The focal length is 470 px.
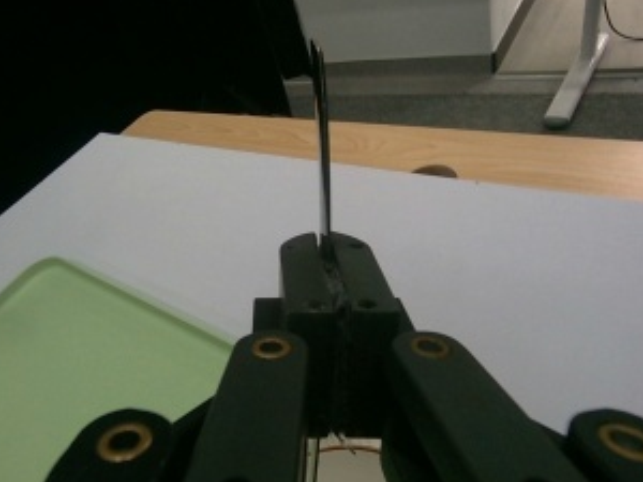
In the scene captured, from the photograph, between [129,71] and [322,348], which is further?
[129,71]

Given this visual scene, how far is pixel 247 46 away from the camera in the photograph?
1.47m

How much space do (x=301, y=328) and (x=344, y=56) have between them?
2.06 m

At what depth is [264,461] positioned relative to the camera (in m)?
0.05

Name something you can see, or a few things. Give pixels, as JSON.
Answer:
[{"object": "thin handle", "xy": [324, 151]}]

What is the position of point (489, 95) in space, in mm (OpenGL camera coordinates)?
(566, 494, -1632)

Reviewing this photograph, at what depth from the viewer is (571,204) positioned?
0.37m

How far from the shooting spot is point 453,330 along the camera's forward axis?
1.048ft

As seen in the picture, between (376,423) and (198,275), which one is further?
(198,275)

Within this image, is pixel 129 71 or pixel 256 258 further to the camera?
pixel 129 71

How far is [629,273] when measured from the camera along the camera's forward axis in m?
0.32

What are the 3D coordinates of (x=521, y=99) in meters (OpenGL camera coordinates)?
(0.646, 0.459, -1.571)

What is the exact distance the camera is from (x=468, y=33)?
65.67 inches

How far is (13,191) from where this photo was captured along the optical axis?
104.2 centimetres

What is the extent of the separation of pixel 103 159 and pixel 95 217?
14.0cm

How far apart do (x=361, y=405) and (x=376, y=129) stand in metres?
0.49

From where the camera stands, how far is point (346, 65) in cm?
198.6

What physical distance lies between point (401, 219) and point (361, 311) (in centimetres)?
33.2
